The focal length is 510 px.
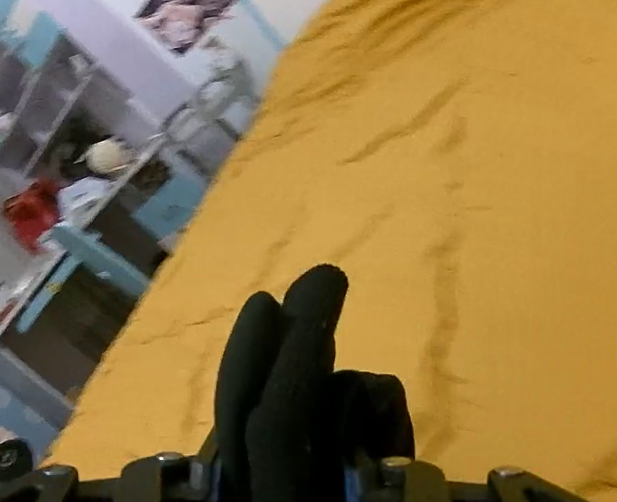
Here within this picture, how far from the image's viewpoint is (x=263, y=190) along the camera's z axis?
1.187 meters

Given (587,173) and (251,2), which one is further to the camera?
(251,2)

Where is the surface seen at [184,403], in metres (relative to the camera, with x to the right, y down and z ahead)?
(-0.175, 0.212, 0.690)

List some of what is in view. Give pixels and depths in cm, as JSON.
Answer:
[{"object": "yellow bed", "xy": [599, 195], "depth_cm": 42.6}]

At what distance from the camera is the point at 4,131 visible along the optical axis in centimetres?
272.0

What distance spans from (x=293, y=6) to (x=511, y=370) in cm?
192.5

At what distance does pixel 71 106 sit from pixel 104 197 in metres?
0.641

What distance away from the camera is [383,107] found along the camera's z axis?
1.061 meters

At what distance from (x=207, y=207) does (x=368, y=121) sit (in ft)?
1.797

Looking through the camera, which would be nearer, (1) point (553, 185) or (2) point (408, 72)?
(1) point (553, 185)

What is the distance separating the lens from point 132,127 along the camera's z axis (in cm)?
245.2

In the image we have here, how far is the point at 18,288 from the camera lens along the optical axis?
2513mm

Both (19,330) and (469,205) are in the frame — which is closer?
(469,205)

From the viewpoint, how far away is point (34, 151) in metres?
2.905

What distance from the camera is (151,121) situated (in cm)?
229.6

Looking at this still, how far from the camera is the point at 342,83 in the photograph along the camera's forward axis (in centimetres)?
140.0

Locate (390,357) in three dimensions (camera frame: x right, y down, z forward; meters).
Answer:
(0.078, 0.099, 0.478)

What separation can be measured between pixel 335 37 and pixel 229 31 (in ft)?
2.678
